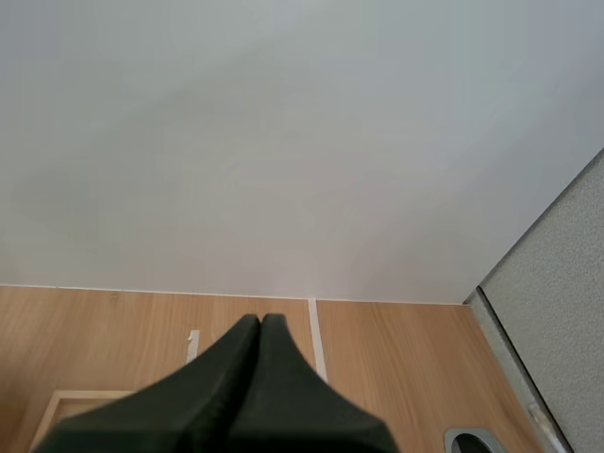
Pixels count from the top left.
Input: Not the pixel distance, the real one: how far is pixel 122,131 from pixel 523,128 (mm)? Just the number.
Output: 389
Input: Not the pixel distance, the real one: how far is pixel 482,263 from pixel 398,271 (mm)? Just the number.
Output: 125
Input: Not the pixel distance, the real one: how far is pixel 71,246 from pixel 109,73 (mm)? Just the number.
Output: 238
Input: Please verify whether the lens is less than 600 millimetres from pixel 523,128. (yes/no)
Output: yes
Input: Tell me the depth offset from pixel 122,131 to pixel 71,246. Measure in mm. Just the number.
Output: 104
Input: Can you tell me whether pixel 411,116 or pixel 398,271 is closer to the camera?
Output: pixel 411,116
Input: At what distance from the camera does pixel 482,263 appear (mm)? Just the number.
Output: 531
